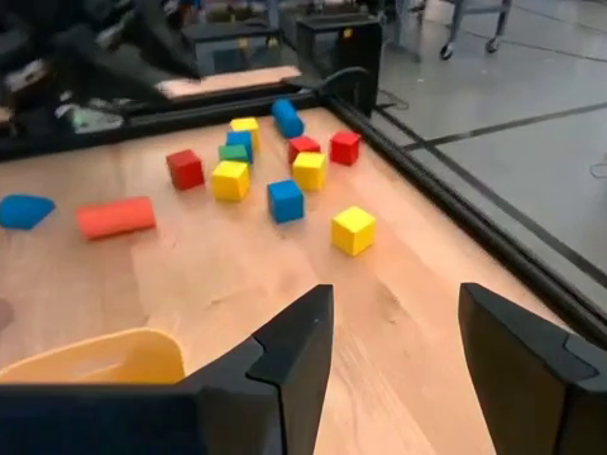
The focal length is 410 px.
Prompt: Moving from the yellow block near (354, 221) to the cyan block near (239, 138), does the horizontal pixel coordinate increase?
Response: no

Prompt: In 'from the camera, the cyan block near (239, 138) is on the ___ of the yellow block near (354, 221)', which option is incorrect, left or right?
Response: right

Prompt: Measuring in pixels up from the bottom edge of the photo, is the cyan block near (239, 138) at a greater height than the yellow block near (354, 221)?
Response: yes

